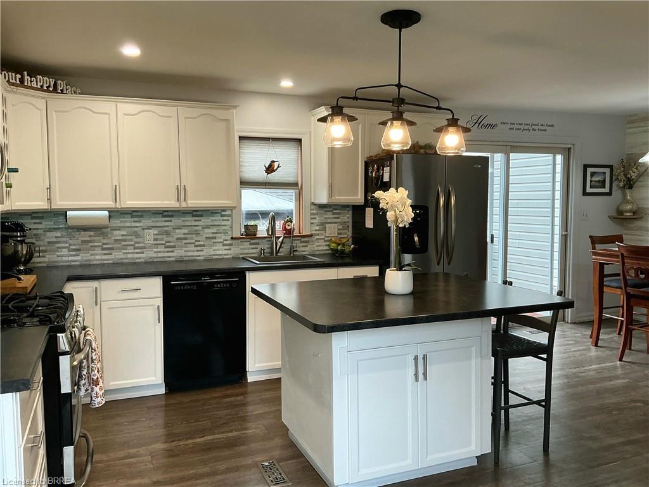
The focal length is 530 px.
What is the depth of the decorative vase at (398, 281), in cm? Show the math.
Endpoints: (384, 281), (413, 281)
Actual size: about 15.7 cm
Apparent size = 413 - 384 = 29 px
Depth = focal length * actual size / apparent size = 530 * 15.7 / 29 = 286.9 cm
